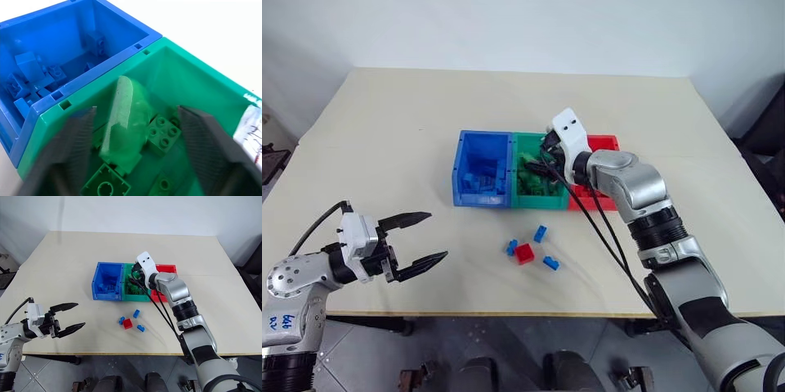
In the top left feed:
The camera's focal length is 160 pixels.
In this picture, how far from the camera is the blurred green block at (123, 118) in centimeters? 11.4
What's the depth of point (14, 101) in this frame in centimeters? 16.3
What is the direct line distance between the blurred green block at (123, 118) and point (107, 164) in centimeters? 5.1
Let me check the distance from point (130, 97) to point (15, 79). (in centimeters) 14.2
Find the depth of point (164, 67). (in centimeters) 17.4
